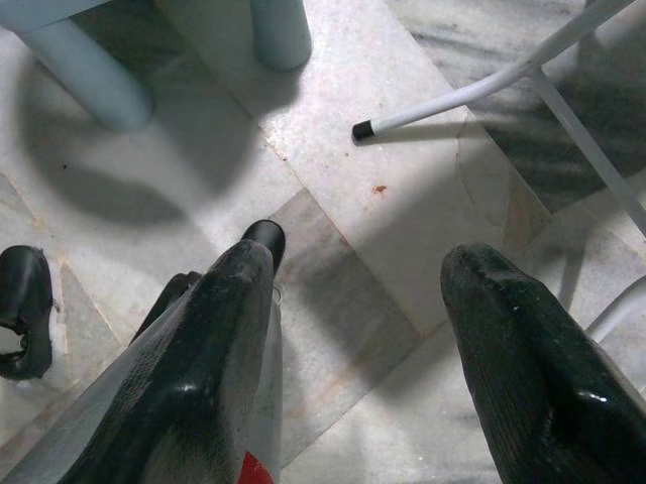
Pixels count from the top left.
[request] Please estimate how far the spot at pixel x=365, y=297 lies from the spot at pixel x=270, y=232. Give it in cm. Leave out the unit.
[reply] 18.6
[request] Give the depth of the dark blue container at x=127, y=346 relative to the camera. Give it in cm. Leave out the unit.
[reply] Can't see any dark blue container
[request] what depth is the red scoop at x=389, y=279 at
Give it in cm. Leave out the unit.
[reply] Not found
